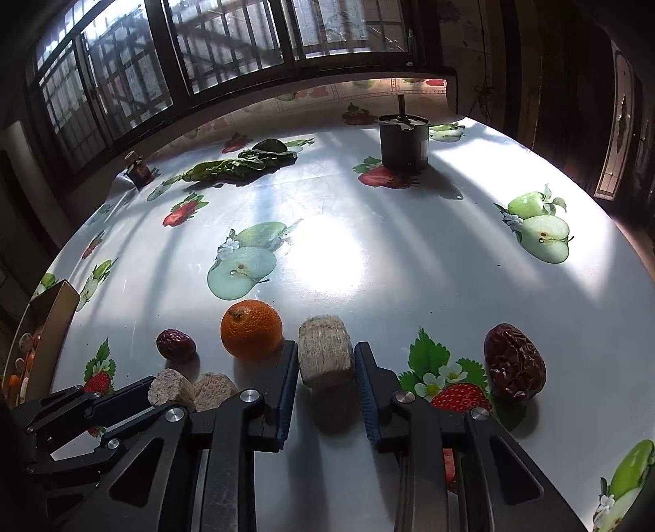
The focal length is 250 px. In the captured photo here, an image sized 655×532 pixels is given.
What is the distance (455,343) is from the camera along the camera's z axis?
123 millimetres

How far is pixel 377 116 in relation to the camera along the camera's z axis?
0.41m

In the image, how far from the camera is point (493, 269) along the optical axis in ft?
0.49

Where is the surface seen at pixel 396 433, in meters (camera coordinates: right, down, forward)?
(0.022, 0.046, 0.064)

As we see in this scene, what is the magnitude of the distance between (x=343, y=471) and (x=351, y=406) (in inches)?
1.33

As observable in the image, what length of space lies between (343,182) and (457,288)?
171 millimetres

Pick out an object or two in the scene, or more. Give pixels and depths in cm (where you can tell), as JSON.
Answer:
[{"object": "upright pale cylinder", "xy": [326, 352], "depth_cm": 11.0}, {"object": "orange", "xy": [251, 328], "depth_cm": 12.5}, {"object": "box", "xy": [49, 323]}]

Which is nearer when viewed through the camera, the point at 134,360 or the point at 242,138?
the point at 134,360

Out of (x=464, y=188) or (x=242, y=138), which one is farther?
(x=242, y=138)

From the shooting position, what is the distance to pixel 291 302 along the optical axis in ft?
0.53

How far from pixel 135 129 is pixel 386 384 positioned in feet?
5.77

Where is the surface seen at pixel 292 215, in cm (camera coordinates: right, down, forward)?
(-2.9, -6.3, 22.9)

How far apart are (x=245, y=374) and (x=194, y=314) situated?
0.07 meters

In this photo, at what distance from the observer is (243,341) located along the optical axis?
0.12m

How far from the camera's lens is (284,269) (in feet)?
0.60

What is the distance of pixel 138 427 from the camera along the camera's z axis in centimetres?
8.0

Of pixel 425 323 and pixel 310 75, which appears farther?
pixel 310 75

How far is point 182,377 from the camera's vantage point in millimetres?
119
